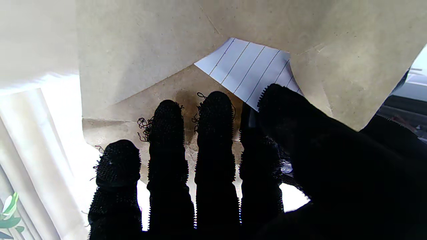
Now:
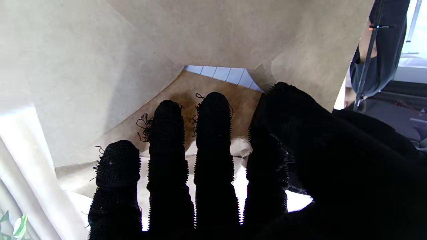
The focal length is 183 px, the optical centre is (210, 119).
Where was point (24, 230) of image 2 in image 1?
[15, 209]
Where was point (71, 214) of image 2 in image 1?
[64, 197]
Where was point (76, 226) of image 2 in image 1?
[69, 210]
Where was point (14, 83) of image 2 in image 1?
[17, 56]
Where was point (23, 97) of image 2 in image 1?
[25, 72]
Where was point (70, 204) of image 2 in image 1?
[64, 186]
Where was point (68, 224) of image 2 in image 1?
[60, 207]
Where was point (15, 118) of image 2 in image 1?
[15, 93]
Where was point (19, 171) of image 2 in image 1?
[15, 148]
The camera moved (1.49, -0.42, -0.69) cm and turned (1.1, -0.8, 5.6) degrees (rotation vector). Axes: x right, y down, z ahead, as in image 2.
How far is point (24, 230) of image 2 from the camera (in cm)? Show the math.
In image 1: (15, 209)
Lens distortion: too large to triangulate
Depth by eye ≈ 40.7 cm
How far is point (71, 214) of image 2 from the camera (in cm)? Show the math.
In image 1: (64, 197)
Lens distortion: small
Corrected for the turn = (64, 197) rotated by (-1.1, 0.8, -5.6) degrees = (75, 214)
Disparity in x = 75 - 71 = 4 px, too small to triangulate
Depth by eye ≈ 43.9 cm
